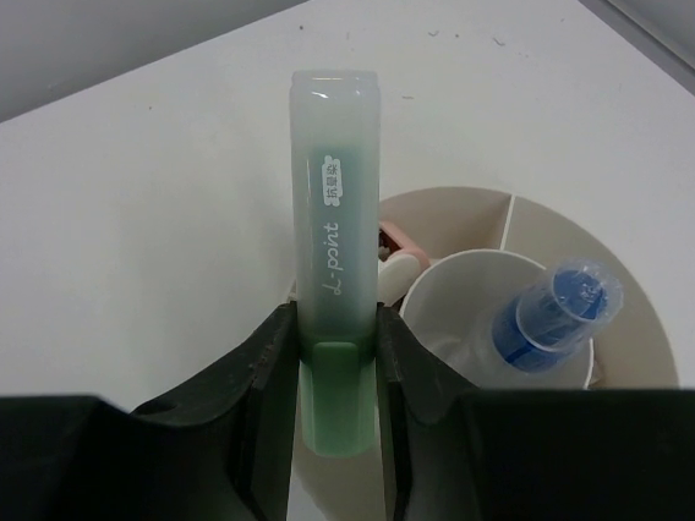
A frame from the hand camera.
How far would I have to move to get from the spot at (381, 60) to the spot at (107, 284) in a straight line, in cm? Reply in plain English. Between the spot at (381, 60) and the spot at (107, 284), the distance is 25.3 centimeters.
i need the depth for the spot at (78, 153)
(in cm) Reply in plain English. The depth of the spot at (78, 153) is 32.5 centimeters.
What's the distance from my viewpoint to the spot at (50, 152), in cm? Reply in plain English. Looking through the camera, the spot at (50, 152) is about 32.5 centimeters away.
